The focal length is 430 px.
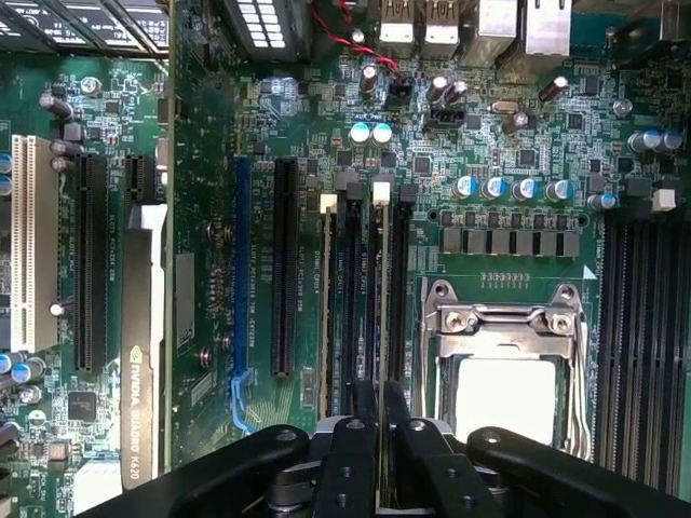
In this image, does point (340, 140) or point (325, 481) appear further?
point (340, 140)

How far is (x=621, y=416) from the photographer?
0.188 metres

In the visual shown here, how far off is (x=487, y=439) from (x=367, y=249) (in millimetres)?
96

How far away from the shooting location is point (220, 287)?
0.154 m

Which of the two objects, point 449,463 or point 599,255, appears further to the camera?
point 599,255

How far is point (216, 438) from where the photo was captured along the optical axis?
0.156 meters

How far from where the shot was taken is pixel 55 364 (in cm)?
18.1

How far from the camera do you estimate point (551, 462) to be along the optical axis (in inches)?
3.53

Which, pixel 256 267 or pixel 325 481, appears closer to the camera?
pixel 325 481

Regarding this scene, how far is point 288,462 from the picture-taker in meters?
0.095

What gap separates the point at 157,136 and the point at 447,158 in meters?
0.125

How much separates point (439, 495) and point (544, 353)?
127 millimetres

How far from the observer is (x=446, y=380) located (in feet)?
0.594

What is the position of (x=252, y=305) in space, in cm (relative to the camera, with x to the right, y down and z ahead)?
(-4.0, 1.8, 18.2)

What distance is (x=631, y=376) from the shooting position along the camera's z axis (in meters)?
0.185

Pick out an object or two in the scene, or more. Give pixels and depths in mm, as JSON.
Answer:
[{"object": "NVIDIA card", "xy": [140, 356], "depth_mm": 113}, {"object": "silver CPU socket", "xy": [504, 379], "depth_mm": 180}]

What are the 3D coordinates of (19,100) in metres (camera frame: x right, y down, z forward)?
(-0.137, -0.069, 0.177)

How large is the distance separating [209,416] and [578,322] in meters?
0.155
